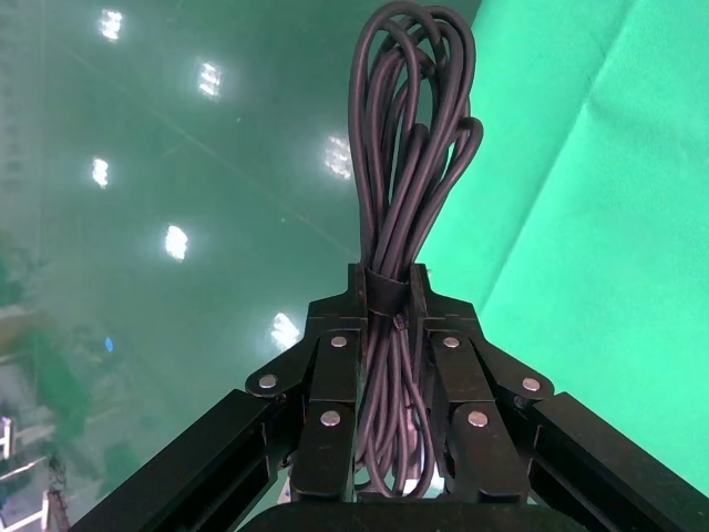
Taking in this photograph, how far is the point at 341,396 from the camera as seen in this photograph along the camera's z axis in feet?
0.332

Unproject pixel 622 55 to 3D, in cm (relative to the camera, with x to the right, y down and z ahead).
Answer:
(19.0, -14.9, 33.9)

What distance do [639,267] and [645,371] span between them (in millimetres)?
83

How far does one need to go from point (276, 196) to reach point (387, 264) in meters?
0.442

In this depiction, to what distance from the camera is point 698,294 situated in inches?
13.40

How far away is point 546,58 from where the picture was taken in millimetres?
368

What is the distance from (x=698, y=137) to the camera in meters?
0.324

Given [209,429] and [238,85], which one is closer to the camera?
[209,429]

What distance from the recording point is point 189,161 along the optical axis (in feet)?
2.175

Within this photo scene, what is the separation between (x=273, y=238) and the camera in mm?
596

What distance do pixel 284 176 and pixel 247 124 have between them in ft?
0.270

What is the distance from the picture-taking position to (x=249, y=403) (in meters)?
0.101

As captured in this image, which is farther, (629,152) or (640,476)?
(629,152)

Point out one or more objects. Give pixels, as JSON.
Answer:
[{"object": "data cable", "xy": [411, 122]}]

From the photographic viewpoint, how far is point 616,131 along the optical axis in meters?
0.351

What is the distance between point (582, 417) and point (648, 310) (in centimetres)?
31.8

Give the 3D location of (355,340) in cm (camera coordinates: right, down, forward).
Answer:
(0.0, 1.9, 12.3)

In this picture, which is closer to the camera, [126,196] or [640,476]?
[640,476]
